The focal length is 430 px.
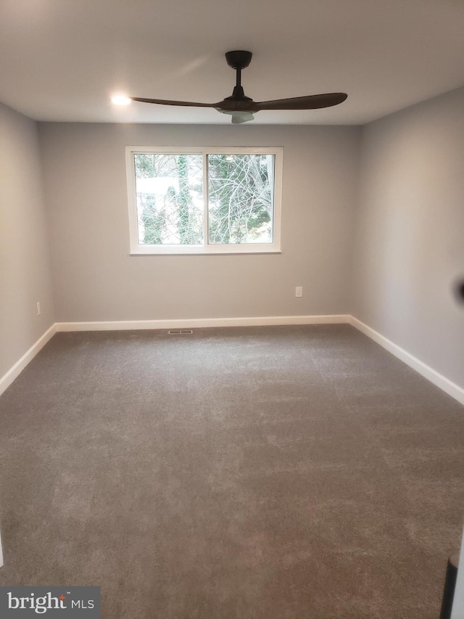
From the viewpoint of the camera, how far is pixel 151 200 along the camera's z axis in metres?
4.65

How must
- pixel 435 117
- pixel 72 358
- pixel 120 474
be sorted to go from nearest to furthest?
pixel 120 474
pixel 435 117
pixel 72 358

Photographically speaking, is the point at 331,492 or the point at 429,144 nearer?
the point at 331,492

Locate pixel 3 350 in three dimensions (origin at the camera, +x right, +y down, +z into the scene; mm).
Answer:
(-1800, 326, 3361)

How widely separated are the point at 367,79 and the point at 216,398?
7.93 ft

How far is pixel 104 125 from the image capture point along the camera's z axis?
4336 mm

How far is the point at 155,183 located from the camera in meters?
4.62

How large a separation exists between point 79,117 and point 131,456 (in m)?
3.16

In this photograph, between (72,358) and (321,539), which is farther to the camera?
(72,358)

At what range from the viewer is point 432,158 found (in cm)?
340

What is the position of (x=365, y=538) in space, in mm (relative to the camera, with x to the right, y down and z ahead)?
(588, 1009, 1882)

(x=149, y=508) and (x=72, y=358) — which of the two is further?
(x=72, y=358)

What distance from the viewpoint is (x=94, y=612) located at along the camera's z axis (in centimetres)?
155

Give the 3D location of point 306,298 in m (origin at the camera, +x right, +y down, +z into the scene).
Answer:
(0.87, -0.13, 4.99)

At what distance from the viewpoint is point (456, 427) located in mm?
2795

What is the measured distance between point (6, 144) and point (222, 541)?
3402mm

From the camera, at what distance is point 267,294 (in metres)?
4.92

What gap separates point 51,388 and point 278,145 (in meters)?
3.30

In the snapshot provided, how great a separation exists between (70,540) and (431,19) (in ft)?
9.00

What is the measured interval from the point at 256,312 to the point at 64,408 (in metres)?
2.51

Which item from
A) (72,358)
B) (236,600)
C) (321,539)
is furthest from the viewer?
(72,358)

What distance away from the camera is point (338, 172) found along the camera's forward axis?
4.71 meters

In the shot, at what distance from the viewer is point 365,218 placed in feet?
15.1
